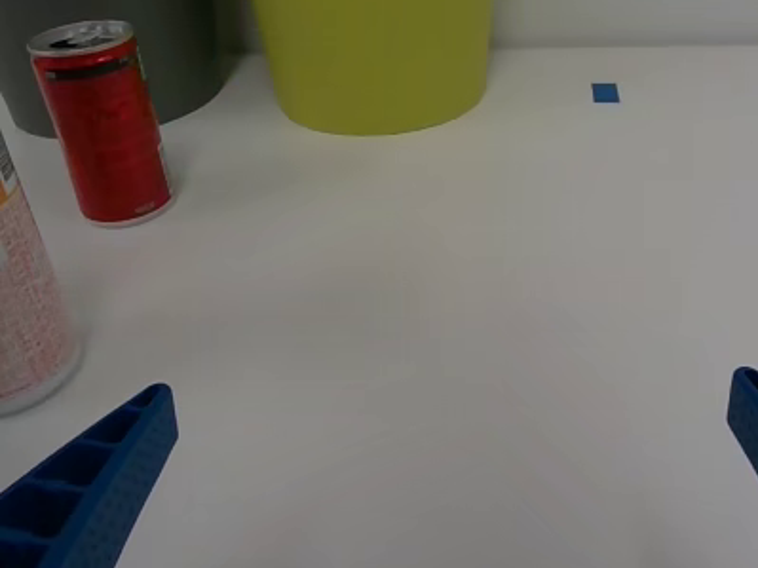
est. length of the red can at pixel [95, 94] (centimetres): 11
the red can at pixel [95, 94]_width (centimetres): 5
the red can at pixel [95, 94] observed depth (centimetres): 38
